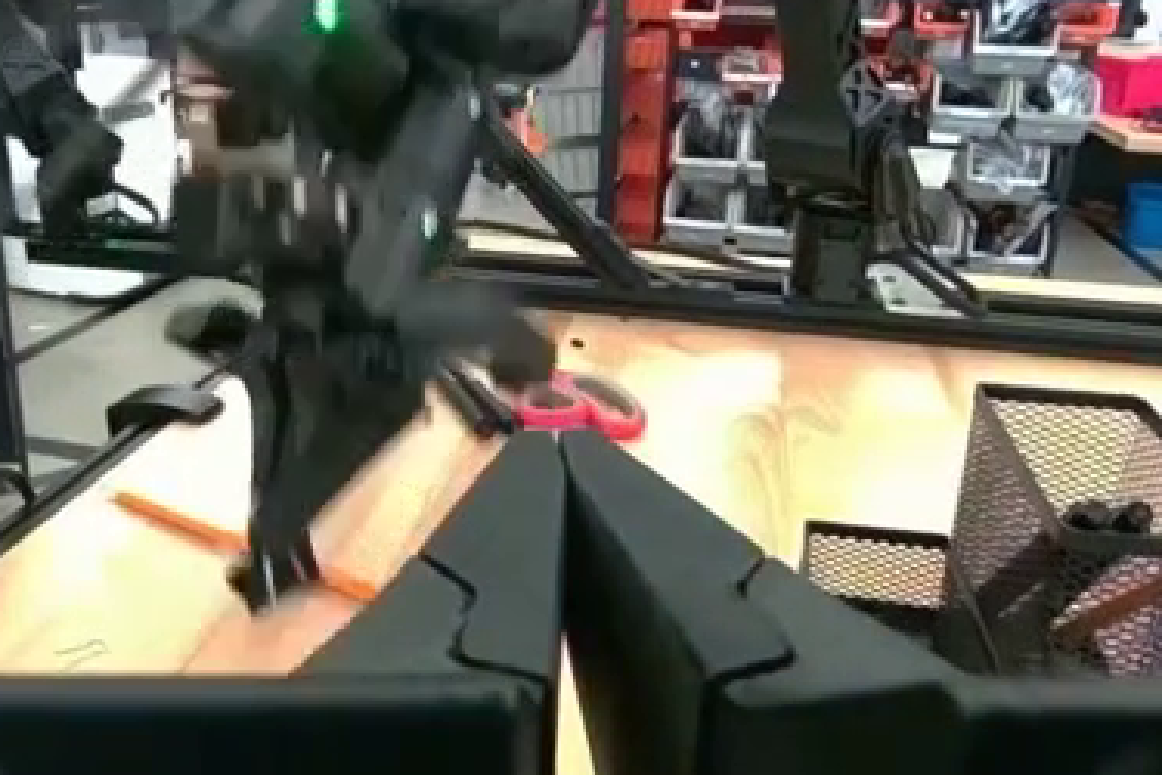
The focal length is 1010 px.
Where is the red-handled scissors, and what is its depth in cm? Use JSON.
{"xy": [577, 401], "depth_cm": 54.2}
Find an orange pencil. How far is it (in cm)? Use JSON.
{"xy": [336, 578], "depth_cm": 39.7}
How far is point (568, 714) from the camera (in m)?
0.332
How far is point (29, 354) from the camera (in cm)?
254.1
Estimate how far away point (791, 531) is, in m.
0.437
